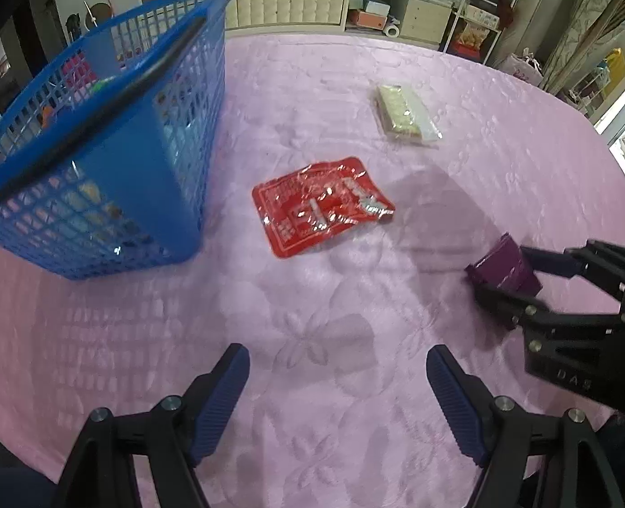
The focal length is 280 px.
**Question:** The spot at 511,381 or the spot at 374,476: which one is nearer the camera? Reply in plain English.
**Answer:** Depth-wise, of the spot at 511,381 and the spot at 374,476, the nearer is the spot at 374,476.

**Question:** Work out how far the spot at 439,293 is from the camera's viewpoint. Reply in plain English.
**Answer:** The camera depth at the spot at 439,293 is 0.155 meters.

**Question:** From the camera, how far is the spot at 532,471? Reply in plain English.
**Answer:** From the lens, the spot at 532,471 is about 0.097 meters away.

**Question:** The spot at 326,133 or the spot at 489,76, farther from camera? Reply in plain English.
**Answer:** Checking the spot at 326,133 against the spot at 489,76, the farther from the camera turns out to be the spot at 489,76.

**Question:** The spot at 532,471 and the spot at 326,133: distance? Reply in plain English.
**Answer:** The spot at 532,471 and the spot at 326,133 are 0.306 meters apart.

**Question:** What's the spatial distance between the spot at 511,381 and the spot at 489,76? Reply in plain English.
**Answer:** The straight-line distance between the spot at 511,381 and the spot at 489,76 is 0.460 meters.

**Question:** Tell me the distance from the viewpoint to the spot at 463,475. Reply in plain English.
**Answer:** Judging by eye, the spot at 463,475 is 0.103 meters from the camera.

